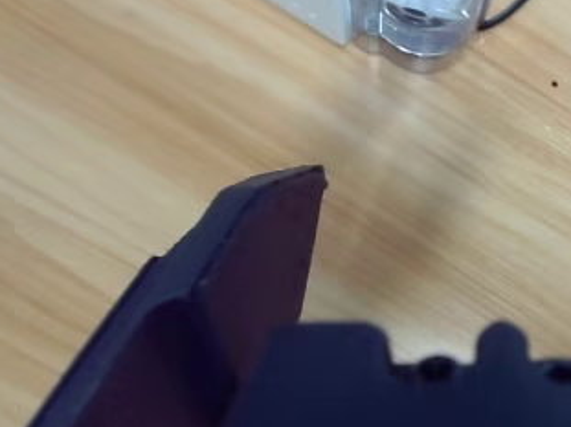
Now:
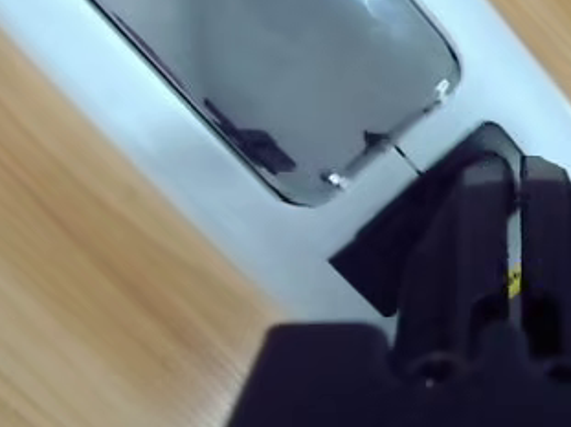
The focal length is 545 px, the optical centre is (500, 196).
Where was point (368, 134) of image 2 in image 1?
out of view
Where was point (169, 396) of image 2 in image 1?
[202, 181]
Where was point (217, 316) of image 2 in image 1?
[229, 103]
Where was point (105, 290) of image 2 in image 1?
[123, 98]
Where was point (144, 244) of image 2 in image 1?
[149, 54]
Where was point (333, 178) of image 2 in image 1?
out of view
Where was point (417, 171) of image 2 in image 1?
out of view
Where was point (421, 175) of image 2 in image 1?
out of view
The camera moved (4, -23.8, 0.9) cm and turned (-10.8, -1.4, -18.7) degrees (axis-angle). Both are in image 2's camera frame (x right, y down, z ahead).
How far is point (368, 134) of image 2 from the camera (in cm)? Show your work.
Match in image 1: out of view, so can't triangulate
Estimated depth ≈ 12.1 cm
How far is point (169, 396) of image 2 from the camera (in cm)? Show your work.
Match in image 1: (202, 181)
Lens distortion: small
With the camera's turn undone = (202, 181) rotated by (10.8, 1.4, 18.7) degrees = (245, -17)
Disparity in y = -17 − 396 = -413 px
Pixels from centre = -17 − 196 = -213 px
Depth = (focal length × move down − pixels from centre × move ahead) ÷ disparity = (545 × (-23.8) − (-213) × 0.9) ÷ (-413) = (-12971 − (-191.7)) ÷ (-413) = -12779.3 ÷ (-413) = 30.9 cm
